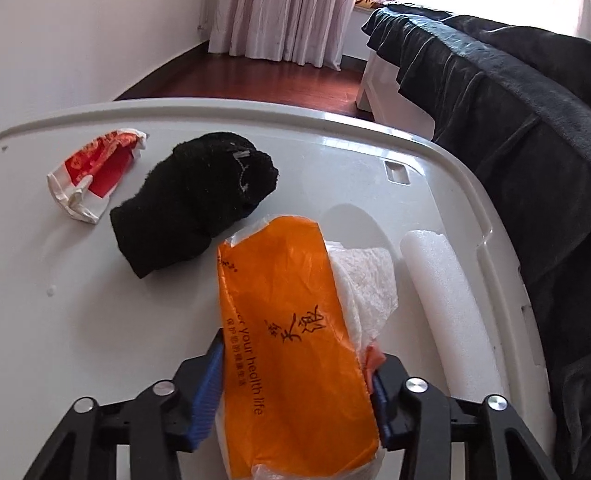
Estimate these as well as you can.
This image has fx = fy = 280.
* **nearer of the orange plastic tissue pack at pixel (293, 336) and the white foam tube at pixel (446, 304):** The orange plastic tissue pack
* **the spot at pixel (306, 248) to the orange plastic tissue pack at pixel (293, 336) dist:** 4 centimeters
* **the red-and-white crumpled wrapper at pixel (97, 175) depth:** 14 centimeters
